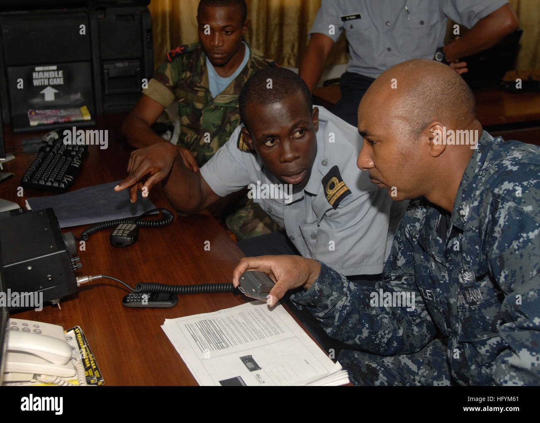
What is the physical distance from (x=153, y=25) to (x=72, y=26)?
124 cm

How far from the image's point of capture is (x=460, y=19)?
2492 millimetres

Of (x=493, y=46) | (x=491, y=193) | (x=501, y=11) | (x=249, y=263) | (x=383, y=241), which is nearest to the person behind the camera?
(x=491, y=193)

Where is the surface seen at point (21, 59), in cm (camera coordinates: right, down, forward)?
(-101, -62, 212)

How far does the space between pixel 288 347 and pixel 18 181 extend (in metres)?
1.17

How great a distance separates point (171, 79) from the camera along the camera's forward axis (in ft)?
7.29

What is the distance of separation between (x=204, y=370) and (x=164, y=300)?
0.78ft

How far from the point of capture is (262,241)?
1942 mm

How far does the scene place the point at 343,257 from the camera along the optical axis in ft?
4.71

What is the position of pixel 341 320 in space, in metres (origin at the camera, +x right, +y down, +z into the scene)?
(0.16, 0.25, 1.19)

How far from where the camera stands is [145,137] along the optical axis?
198cm

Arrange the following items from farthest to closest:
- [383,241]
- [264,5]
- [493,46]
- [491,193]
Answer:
1. [264,5]
2. [493,46]
3. [383,241]
4. [491,193]

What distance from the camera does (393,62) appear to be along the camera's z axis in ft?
8.41

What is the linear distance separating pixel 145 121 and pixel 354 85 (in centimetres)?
109

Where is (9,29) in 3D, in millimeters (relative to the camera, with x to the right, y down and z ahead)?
(-1033, -720, 2070)

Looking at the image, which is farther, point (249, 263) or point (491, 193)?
point (249, 263)

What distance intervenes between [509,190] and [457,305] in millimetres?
286

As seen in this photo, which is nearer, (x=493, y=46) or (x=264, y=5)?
(x=493, y=46)

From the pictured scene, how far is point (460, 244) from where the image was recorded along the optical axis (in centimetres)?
107

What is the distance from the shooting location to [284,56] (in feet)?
12.1

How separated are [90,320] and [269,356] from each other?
0.40 m

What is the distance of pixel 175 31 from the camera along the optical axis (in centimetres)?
337

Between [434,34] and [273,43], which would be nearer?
[434,34]
